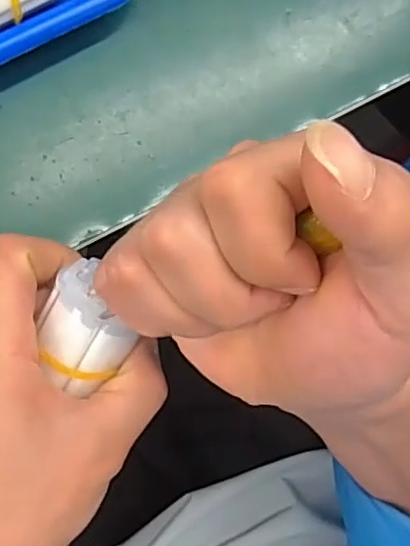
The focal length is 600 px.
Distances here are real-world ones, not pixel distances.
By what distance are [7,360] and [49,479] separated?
0.04 m

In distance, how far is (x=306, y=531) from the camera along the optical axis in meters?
0.39

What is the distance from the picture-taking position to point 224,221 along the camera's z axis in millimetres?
152

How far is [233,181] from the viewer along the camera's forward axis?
0.480 ft

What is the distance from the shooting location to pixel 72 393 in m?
0.23

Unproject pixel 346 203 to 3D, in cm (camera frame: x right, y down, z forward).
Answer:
(3.1, -1.6, 13.4)

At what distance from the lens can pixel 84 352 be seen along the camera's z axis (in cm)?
22.5

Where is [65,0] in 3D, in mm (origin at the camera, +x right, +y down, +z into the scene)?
(-65, -127, 271)

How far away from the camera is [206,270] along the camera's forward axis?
16.1 cm

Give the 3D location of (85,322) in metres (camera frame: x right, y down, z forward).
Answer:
(-0.044, 0.017, 0.220)

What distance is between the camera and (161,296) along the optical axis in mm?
173

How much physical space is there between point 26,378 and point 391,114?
0.58 metres

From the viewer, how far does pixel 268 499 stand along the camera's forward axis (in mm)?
406

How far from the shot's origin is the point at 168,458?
0.44m
